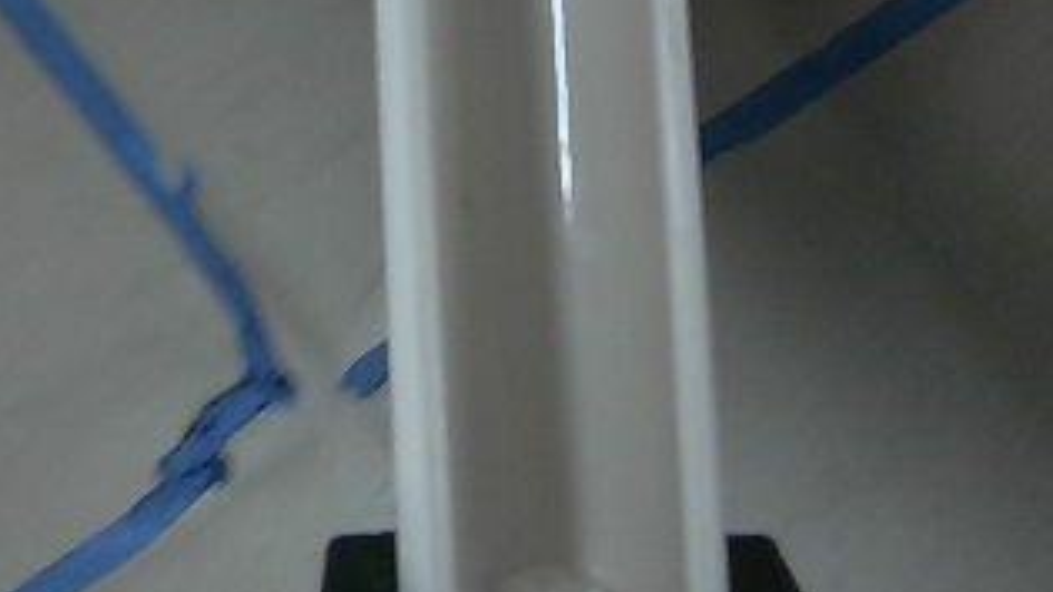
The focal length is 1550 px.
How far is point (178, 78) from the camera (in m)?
0.362
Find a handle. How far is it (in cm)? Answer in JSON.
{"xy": [543, 195], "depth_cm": 14.6}
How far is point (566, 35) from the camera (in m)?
0.147
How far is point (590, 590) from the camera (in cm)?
14.2
